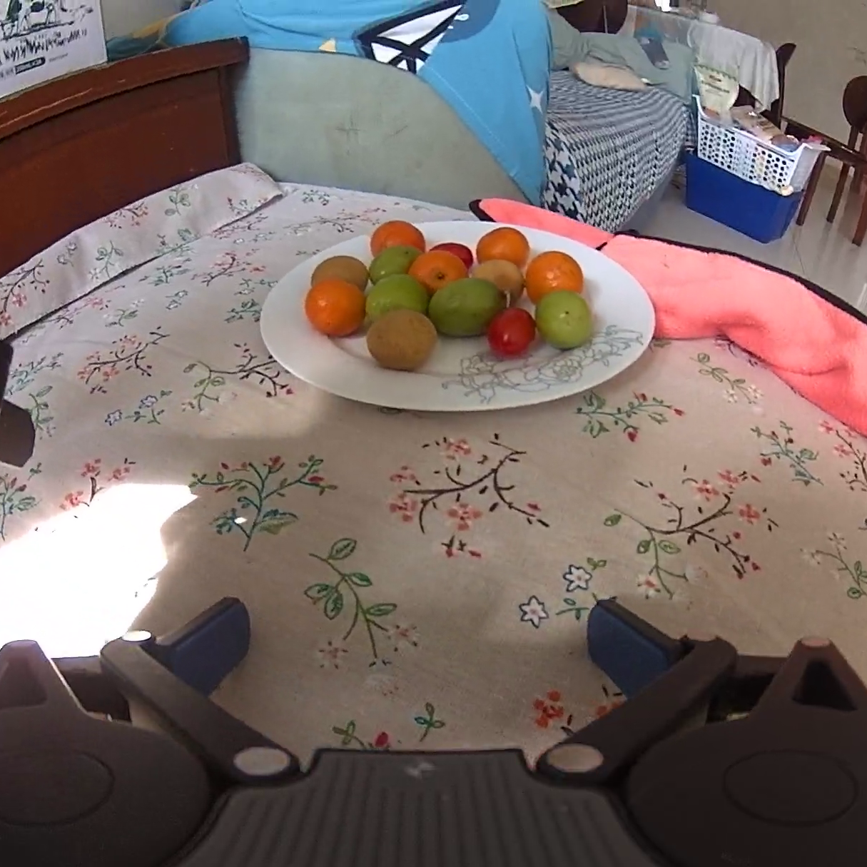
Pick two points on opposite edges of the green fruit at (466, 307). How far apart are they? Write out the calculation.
Physical size ≈ 2.8 cm
Edge pixels: (445, 286), (486, 328)
Apparent size = √((486 - 445)² + (328 - 286)²) = 59 px
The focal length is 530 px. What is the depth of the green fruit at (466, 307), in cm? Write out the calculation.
Depth = focal length × physical size / apparent size = 530 × 2.8 / 59 = 25.2 cm
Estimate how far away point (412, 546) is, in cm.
17.5
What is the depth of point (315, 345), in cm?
24.4
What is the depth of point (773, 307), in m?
0.229
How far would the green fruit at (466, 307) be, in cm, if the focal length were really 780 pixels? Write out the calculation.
Depth = focal length × physical size / apparent size = 780 × 2.8 / 59 = 37.0 cm
